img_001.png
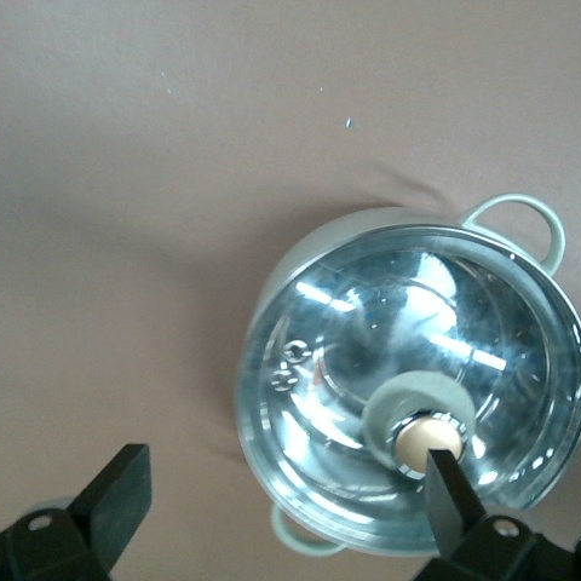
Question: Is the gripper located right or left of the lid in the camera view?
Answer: left

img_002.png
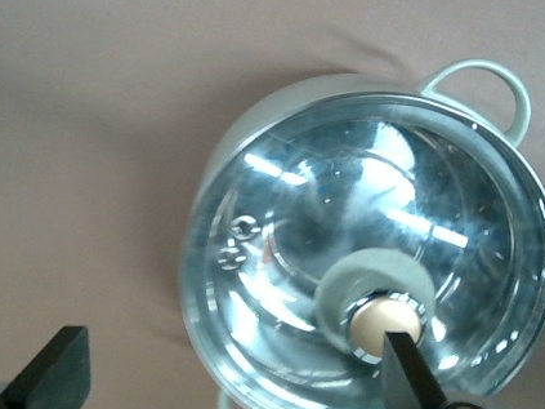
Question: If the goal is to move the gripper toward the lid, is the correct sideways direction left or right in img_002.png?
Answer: right

